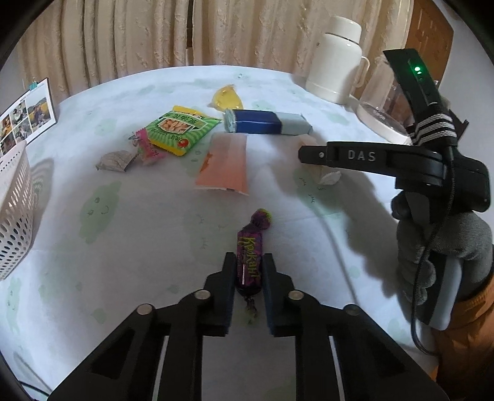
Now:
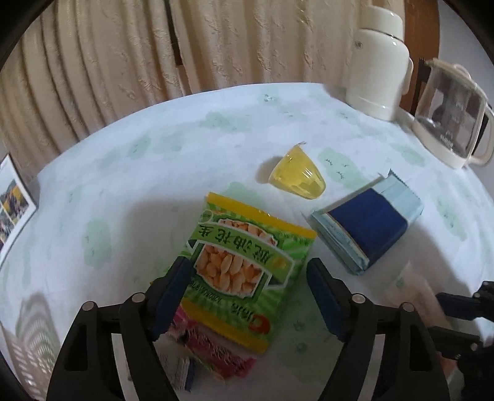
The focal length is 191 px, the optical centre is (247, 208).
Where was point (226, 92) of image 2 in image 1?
[212, 67]
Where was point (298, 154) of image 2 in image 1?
[229, 90]
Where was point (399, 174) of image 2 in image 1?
[314, 120]
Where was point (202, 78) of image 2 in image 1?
[205, 61]
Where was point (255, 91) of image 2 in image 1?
[234, 70]
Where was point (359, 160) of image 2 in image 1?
[282, 108]
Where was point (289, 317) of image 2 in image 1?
[194, 148]
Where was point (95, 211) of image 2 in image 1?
[108, 115]
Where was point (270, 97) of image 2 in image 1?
[243, 76]
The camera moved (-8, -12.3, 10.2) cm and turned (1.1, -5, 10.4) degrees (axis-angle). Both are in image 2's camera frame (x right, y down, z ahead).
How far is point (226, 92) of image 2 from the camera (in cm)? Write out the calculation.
Match in image 1: (212, 67)
Lens distortion: too large to triangulate
Depth ≈ 29.6 cm
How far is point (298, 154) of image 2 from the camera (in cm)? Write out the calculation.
Match in image 1: (229, 90)
Lens distortion: too large to triangulate
Depth ≈ 15.2 cm
